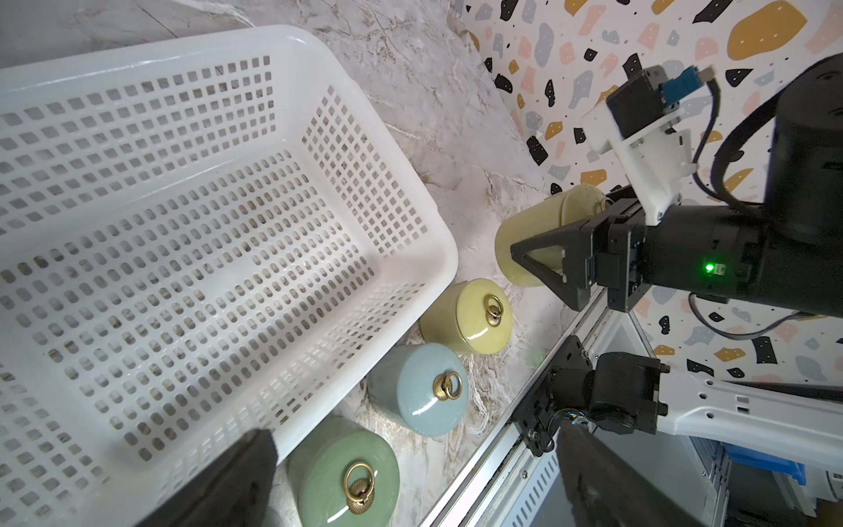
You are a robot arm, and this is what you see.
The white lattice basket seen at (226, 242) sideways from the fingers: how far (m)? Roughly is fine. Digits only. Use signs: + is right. -0.19
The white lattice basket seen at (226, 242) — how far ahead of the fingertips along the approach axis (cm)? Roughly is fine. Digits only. 21
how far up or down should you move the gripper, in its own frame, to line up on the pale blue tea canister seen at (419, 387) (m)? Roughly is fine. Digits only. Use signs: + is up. -0.12
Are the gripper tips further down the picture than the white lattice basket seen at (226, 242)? yes
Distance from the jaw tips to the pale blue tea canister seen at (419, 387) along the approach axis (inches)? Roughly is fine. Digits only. 5
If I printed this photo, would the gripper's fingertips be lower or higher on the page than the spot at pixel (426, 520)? higher
